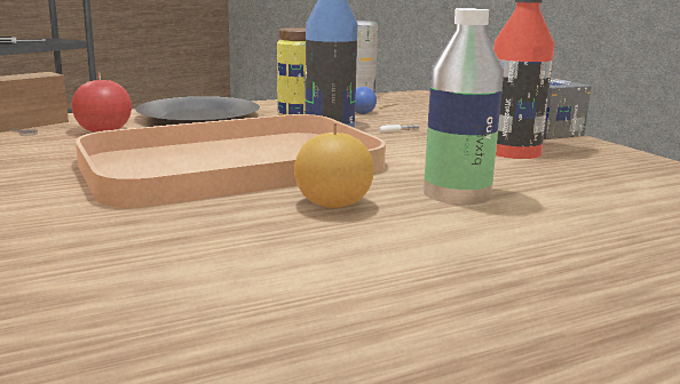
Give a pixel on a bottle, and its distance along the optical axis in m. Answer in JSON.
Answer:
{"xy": [524, 78], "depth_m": 0.727}

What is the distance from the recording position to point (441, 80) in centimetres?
57.3

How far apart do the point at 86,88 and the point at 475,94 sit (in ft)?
1.654

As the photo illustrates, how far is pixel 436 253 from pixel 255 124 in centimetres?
39.5

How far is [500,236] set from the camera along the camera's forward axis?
52.7 cm

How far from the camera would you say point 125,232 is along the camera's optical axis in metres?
0.512

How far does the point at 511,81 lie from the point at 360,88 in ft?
0.954

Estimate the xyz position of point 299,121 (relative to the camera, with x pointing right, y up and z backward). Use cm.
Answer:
(-5.4, 9.4, -84.0)

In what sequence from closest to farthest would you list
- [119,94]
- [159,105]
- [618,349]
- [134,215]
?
[618,349] < [134,215] < [119,94] < [159,105]

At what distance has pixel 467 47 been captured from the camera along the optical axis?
56.3 cm

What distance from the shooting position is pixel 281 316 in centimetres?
39.4

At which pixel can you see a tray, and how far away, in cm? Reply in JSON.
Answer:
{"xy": [202, 154], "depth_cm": 72.9}

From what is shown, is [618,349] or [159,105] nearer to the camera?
[618,349]

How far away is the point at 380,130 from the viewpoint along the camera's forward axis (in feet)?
2.827

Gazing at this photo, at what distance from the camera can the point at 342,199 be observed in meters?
0.555

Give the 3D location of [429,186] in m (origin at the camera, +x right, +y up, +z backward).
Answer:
(0.086, 0.005, -0.611)

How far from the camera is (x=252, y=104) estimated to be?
3.157 ft

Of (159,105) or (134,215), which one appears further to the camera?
(159,105)

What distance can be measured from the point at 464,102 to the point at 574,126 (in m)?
0.364
